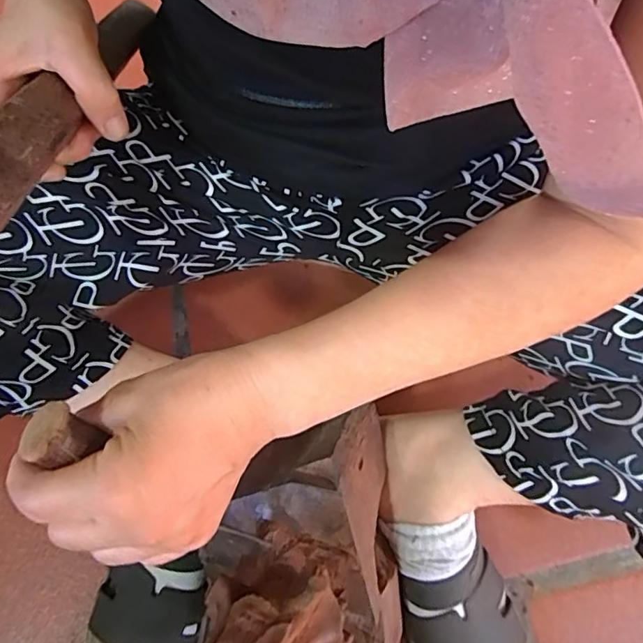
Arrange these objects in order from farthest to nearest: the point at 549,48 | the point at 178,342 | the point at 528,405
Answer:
1. the point at 178,342
2. the point at 528,405
3. the point at 549,48

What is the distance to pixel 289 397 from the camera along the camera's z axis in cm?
25.0

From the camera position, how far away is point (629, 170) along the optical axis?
0.144 m

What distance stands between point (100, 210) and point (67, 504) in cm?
20.1

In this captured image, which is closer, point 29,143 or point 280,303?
point 29,143

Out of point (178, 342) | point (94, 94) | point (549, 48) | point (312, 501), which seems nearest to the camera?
point (549, 48)

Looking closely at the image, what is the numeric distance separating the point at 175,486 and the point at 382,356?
0.109 m

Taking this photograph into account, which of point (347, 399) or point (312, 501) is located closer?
point (347, 399)

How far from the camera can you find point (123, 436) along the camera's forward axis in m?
0.231

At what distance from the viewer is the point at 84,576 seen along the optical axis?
0.481 m

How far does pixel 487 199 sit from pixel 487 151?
0.035 metres

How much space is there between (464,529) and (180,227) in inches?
12.20

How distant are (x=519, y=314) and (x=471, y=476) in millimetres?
185

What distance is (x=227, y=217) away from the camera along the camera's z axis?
14.58 inches

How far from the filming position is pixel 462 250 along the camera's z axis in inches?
10.61

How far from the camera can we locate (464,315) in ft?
0.823

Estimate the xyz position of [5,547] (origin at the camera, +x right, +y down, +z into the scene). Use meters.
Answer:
(-0.282, 0.195, 0.482)

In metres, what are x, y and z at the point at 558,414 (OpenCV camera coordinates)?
(0.163, 0.059, 0.377)

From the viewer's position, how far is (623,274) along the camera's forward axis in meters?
0.251

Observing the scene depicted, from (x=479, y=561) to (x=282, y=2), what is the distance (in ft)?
1.399

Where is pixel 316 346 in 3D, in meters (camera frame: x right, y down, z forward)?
(-0.003, 0.009, 0.251)

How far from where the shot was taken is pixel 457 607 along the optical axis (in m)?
0.428

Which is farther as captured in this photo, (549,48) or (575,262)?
(575,262)
